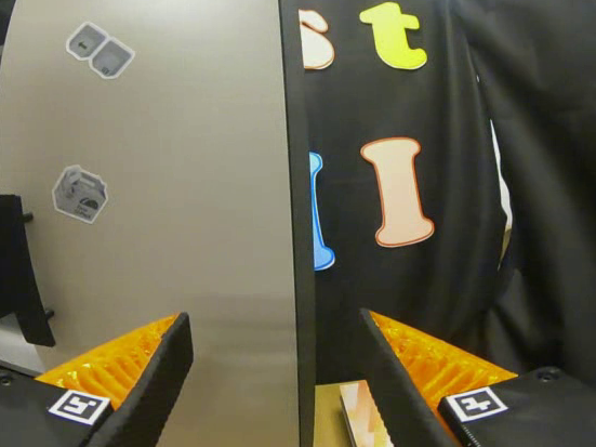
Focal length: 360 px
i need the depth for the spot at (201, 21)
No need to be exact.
23 cm
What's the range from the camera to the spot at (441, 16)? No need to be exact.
93 cm
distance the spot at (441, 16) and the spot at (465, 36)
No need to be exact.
12 cm
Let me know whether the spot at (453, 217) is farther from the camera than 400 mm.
yes
